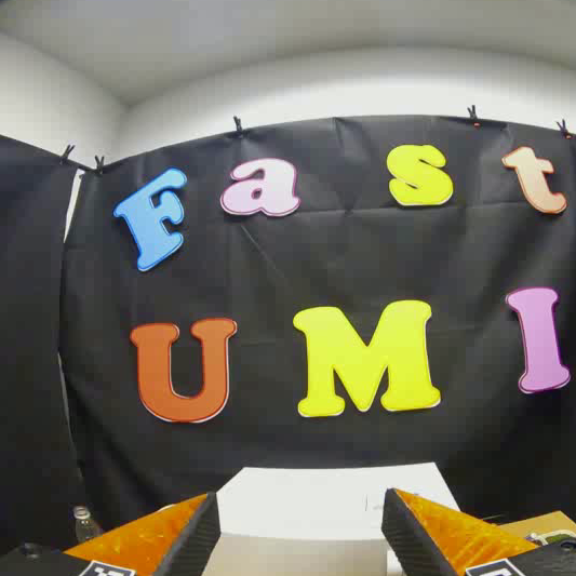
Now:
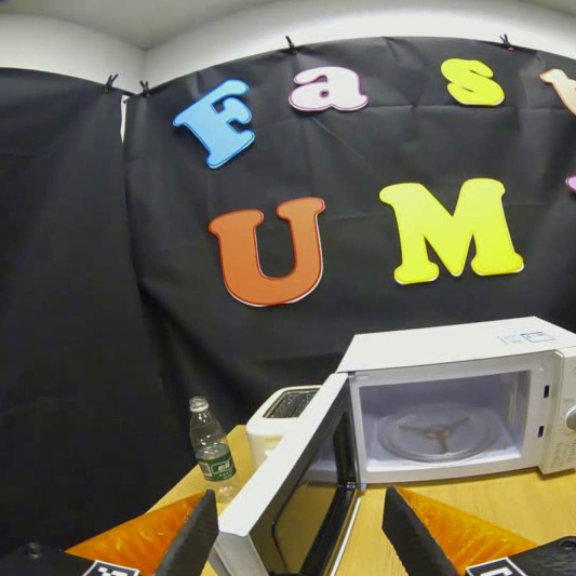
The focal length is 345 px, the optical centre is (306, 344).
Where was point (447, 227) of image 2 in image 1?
[360, 358]
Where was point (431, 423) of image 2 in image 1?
hidden
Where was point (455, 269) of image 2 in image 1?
[363, 404]
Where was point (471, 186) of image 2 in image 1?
[394, 310]
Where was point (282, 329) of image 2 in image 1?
[189, 446]
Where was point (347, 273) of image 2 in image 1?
[252, 400]
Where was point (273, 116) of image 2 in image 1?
[204, 217]
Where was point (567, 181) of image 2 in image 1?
[508, 297]
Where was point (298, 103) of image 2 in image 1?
[229, 205]
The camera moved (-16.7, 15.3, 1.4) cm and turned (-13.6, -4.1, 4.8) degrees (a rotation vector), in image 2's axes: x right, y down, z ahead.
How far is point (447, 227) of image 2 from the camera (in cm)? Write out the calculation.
Match in image 1: (360, 358)
Lens distortion: too large to triangulate
Depth ≈ 75.5 cm
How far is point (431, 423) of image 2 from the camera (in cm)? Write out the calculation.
Match in image 1: hidden, so can't triangulate
Depth ≈ 60.3 cm
